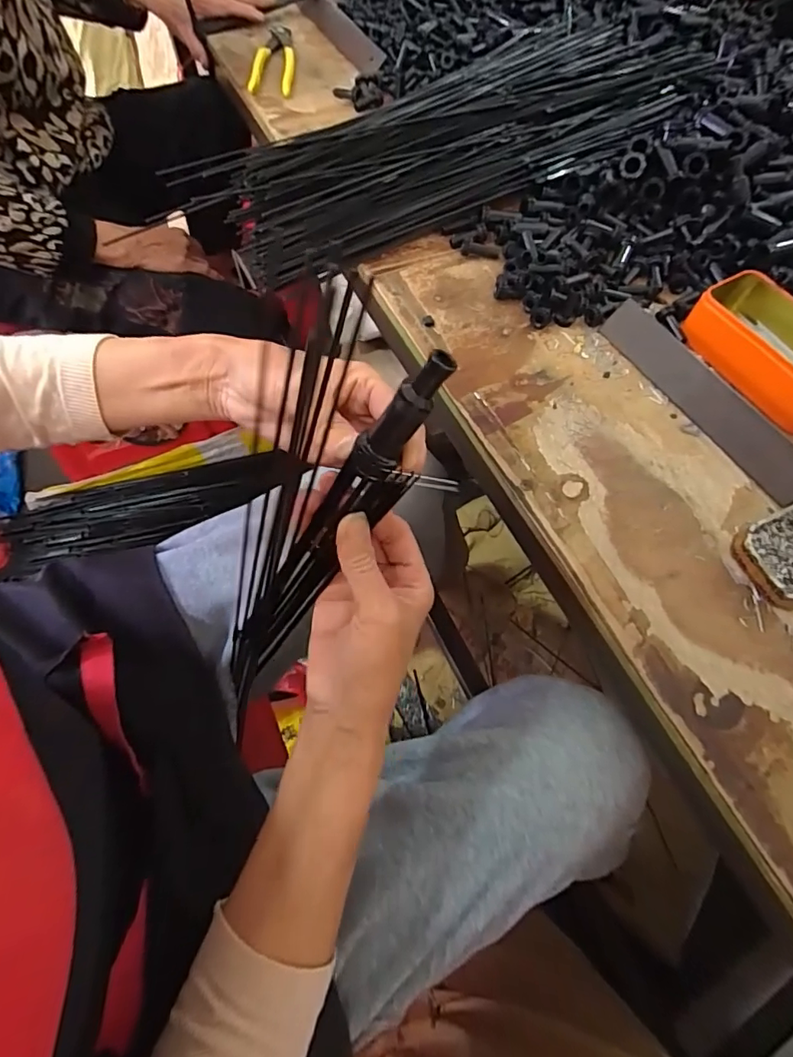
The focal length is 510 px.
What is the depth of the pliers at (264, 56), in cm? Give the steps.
Edges: (271, 27), (256, 94)
Physical size across the view: about 9.4 cm
Apparent size = sqrt((271 - 256)^2 + (94 - 27)^2) = 69 px
Distance = focal length * physical size / apparent size = 510 * 9.4 / 69 = 69.5 cm
